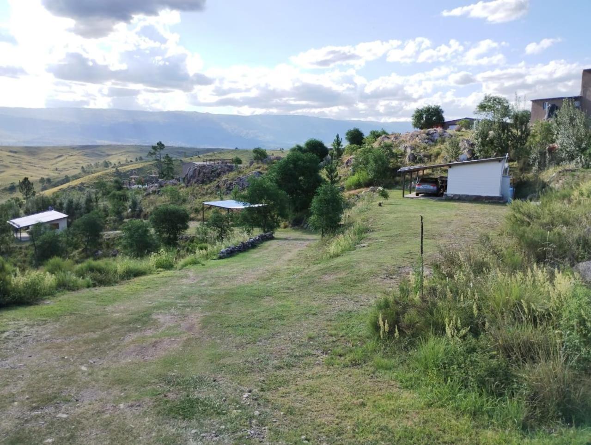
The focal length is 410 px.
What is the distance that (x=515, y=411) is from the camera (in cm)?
414

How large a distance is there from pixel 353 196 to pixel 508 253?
23.9 metres

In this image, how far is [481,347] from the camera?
5082mm

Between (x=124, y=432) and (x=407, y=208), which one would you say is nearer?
(x=124, y=432)

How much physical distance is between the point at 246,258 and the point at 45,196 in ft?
211

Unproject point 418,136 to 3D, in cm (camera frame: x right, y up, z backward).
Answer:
(1329, 929, -4444)

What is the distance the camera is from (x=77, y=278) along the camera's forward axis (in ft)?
34.7

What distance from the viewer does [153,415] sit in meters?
4.32

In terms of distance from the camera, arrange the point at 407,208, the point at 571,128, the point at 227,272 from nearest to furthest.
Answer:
the point at 227,272, the point at 407,208, the point at 571,128

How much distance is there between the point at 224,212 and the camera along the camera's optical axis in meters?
42.6

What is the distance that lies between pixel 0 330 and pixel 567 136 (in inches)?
1167

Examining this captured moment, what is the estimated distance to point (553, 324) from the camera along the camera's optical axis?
17.0 feet

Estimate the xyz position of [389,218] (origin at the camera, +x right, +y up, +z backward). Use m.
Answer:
(4.18, 0.19, -18.33)

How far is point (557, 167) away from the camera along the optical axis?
24875 mm

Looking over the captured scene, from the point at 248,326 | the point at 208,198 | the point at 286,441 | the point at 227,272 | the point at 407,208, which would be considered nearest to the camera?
the point at 286,441

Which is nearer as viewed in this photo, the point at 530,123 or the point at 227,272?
the point at 227,272

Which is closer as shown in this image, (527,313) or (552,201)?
(527,313)

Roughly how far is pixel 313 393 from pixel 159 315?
419cm

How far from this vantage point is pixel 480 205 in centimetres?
2239

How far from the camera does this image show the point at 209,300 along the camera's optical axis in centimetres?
882

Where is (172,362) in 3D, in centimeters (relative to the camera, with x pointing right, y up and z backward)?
(-168, -191, -558)

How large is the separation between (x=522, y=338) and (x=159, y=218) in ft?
92.0

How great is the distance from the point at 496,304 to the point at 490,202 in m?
20.5
